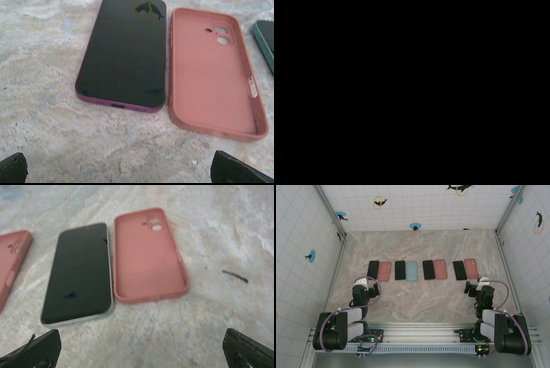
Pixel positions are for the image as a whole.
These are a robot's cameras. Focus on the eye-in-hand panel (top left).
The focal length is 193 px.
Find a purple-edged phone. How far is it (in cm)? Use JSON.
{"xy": [124, 51], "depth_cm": 17.1}
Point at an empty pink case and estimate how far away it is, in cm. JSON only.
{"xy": [210, 76], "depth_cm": 17.2}
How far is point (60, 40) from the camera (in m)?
0.182
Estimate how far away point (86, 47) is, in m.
0.180
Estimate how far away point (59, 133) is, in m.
0.133
